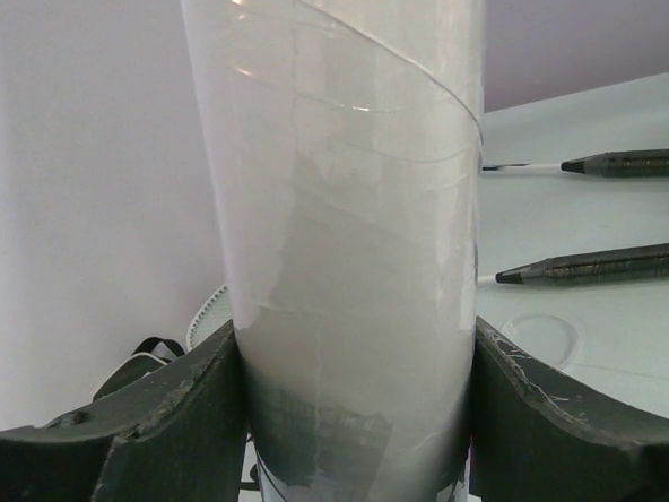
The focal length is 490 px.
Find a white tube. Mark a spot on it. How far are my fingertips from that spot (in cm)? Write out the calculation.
Where the fingertips would meet: pixel (365, 324), depth ≈ 14.9 cm
White tube: pixel (338, 76), depth ≈ 7.6 cm
Forward = object depth - fingertip depth = 7.6 - 14.9 = -7.3 cm
Right of the fingertips ≈ -0.3 cm
Down from the fingertips ≈ -4.8 cm
Straight-line distance = √(forward² + right² + down²) = √((-7.3)² + (-0.3)² + (-4.8)²) = 8.7 cm
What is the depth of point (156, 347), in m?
0.656
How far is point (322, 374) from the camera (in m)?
0.097
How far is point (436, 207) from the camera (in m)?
0.090
